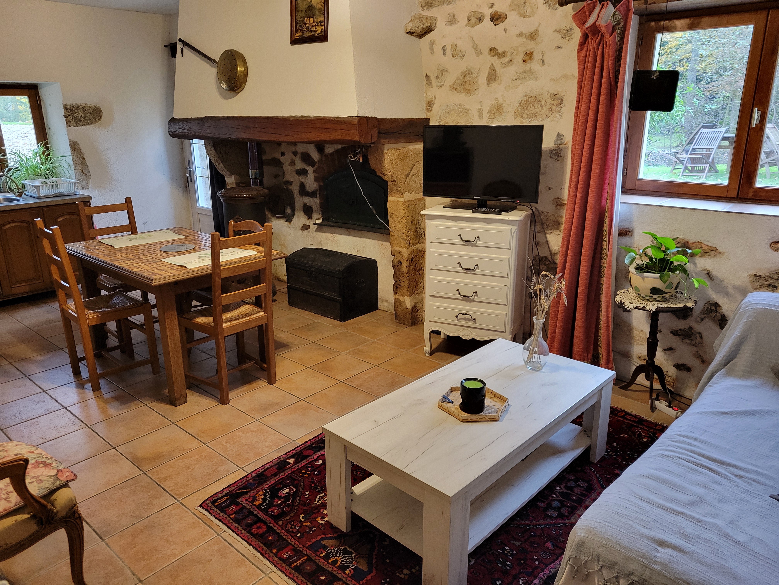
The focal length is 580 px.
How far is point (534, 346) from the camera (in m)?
2.601
